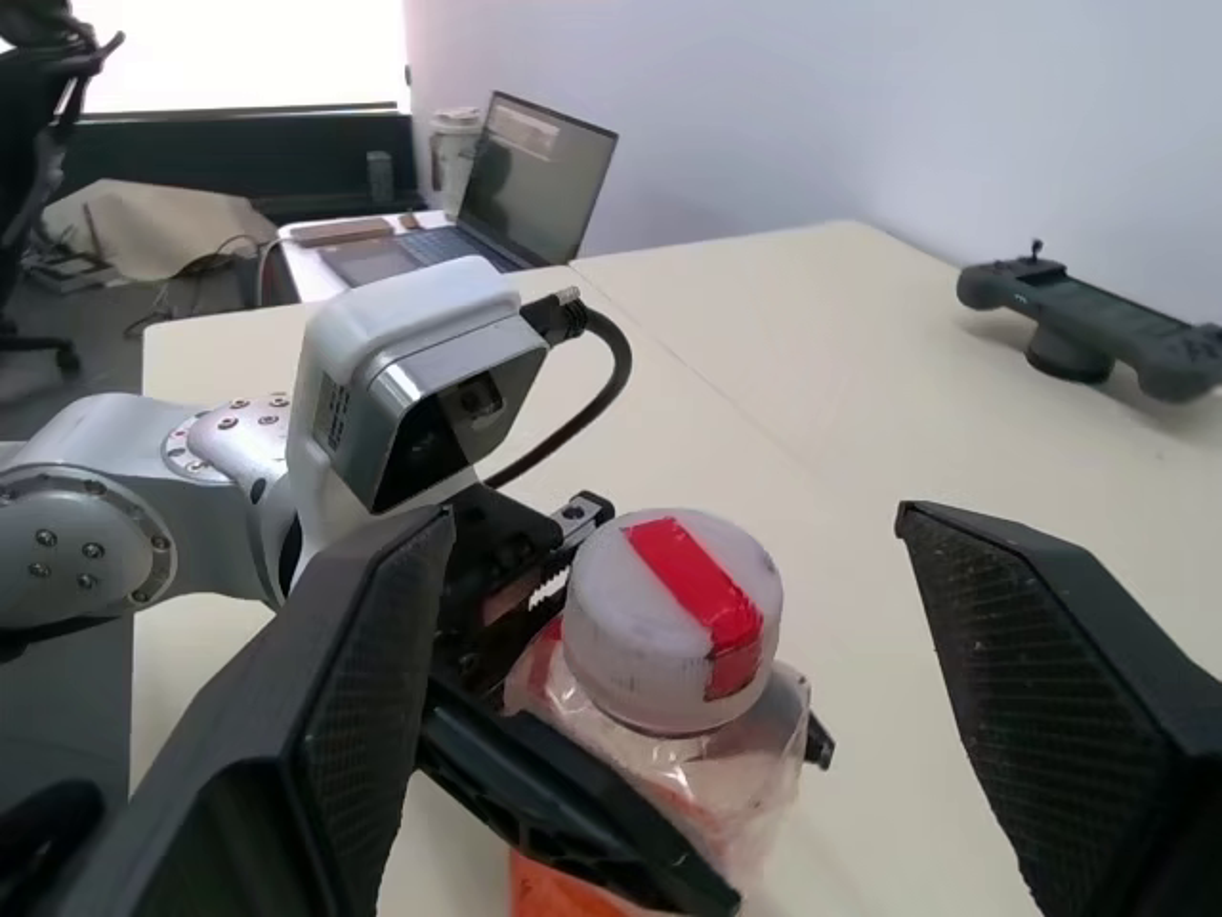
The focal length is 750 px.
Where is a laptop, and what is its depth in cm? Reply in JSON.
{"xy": [541, 163], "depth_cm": 109.0}
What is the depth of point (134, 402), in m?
0.247
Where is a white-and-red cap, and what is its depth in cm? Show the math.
Location: (676, 597)
Opposite edges: (657, 732), (685, 511)
Size in the image = sqrt((685 - 657)**2 + (732 - 511)**2) = 223 px
Actual size ~ 3.8 cm
Depth = focal length * actual size / size in the image = 750 * 3.8 / 223 = 12.8 cm
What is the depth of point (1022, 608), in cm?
7.6
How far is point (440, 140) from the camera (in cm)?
122.4
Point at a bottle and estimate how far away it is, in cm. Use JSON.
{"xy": [655, 673], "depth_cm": 11.8}
